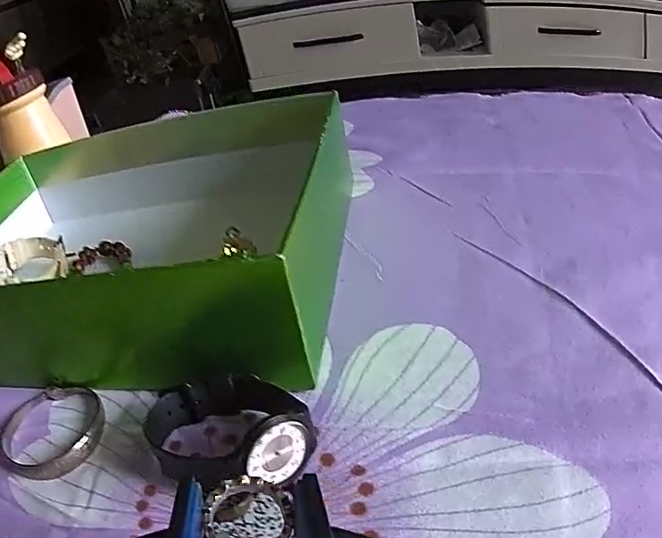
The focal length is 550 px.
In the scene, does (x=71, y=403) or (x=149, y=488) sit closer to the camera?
(x=149, y=488)

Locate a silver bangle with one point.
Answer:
(53,434)

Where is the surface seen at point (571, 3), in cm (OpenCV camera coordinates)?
(83.1, -91.7, 158.2)

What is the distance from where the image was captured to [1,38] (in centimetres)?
247.4

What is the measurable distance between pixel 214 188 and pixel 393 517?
0.30 m

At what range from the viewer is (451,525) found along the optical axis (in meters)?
0.18

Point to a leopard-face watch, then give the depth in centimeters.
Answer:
(247,533), 18.7 centimeters

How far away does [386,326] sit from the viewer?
274 millimetres

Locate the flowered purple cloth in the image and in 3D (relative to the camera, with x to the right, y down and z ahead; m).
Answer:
[617, 354], at (0.138, 0.035, 0.235)

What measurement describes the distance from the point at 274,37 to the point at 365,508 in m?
1.80

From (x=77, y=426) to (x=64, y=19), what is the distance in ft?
12.35

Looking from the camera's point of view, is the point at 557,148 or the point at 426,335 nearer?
the point at 426,335

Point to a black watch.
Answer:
[238, 439]

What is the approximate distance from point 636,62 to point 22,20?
10.353ft

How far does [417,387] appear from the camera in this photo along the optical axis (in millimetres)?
237

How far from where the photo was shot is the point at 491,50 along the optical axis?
172.3cm

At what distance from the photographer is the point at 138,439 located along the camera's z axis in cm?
23.4

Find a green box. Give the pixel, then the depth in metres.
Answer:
[118,327], 0.232 metres

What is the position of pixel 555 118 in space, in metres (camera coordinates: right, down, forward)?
(0.211, -0.145, 0.472)

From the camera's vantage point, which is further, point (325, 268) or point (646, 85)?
point (646, 85)

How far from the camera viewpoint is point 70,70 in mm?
3204

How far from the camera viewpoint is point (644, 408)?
0.21 metres
